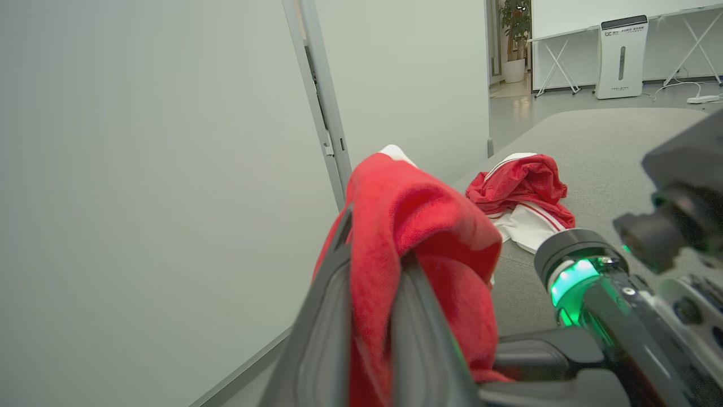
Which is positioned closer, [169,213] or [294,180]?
[169,213]

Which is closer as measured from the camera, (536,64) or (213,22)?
(213,22)

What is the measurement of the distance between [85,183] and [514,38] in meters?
4.922

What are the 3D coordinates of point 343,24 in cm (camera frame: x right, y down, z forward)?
(-4.7, -42.0, 67.4)

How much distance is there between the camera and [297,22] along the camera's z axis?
596 mm

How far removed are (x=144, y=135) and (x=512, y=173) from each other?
592 millimetres

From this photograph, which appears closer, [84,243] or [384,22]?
[84,243]

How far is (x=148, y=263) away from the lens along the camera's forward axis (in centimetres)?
47.3

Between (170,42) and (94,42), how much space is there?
10.4cm

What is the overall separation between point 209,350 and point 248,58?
0.602 metres

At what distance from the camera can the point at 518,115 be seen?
2680mm

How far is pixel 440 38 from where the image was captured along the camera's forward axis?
951mm

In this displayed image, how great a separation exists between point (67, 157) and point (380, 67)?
2.294ft

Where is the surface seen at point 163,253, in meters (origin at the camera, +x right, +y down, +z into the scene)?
(-0.356, 0.103, 0.488)

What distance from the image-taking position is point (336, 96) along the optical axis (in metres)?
0.702

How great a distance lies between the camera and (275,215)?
63.3 centimetres

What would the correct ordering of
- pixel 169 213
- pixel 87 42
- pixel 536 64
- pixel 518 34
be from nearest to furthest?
pixel 87 42 → pixel 169 213 → pixel 536 64 → pixel 518 34

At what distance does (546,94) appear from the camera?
3.225 m

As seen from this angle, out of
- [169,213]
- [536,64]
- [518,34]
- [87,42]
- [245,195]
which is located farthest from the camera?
[518,34]

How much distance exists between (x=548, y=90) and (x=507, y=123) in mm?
1250

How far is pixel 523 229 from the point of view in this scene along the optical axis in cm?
42.6

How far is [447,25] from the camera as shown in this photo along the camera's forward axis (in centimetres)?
97.1

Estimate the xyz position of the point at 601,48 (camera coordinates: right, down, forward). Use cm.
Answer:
(196.4, -121.6, 219.0)
